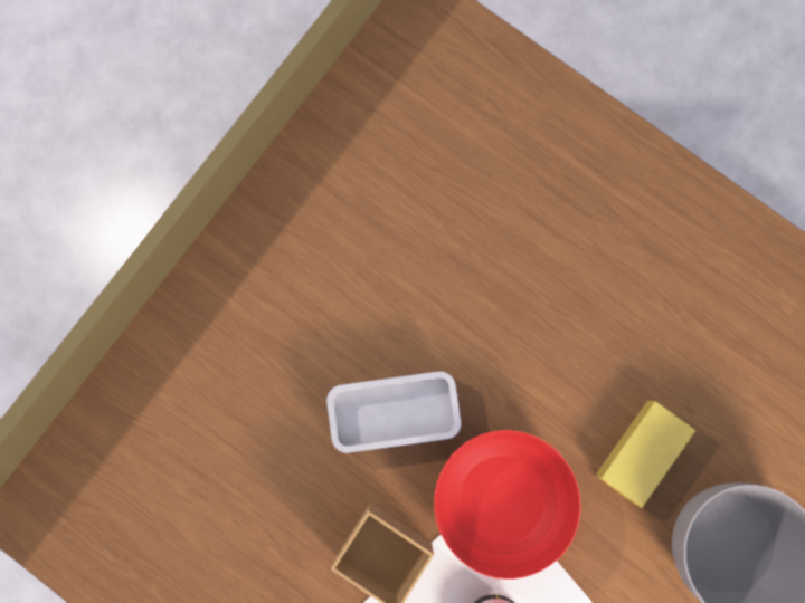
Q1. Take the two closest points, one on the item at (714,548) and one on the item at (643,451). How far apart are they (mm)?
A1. 43

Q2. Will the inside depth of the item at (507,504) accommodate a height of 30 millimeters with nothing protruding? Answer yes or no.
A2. Yes

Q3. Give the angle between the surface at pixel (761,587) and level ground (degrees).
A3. 67

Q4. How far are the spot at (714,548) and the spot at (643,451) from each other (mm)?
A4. 169

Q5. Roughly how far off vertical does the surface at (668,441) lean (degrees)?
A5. 90

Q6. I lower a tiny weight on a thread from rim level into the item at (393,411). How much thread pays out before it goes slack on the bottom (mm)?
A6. 35

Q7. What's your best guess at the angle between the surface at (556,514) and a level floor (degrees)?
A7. 42

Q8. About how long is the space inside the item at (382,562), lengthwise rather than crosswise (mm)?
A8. 92

